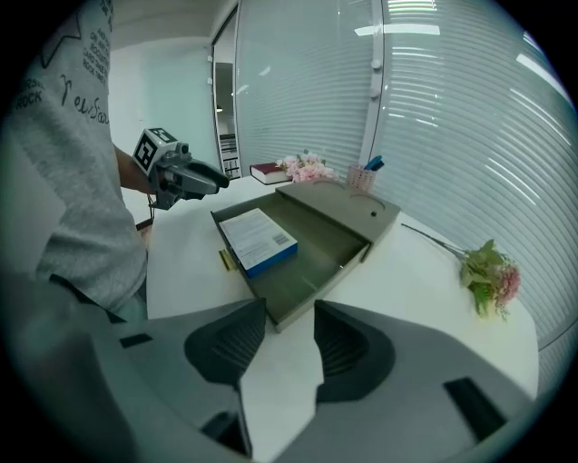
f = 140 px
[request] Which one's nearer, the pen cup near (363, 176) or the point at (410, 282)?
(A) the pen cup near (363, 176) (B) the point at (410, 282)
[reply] B
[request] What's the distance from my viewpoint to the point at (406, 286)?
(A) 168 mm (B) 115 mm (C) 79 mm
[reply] A
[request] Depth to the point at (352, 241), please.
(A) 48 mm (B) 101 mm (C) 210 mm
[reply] C
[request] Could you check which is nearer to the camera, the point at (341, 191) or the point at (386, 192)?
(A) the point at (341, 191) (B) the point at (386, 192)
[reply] A
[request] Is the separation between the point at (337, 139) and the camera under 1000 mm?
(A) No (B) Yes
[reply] B
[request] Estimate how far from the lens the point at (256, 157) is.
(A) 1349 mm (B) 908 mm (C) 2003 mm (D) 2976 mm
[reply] B
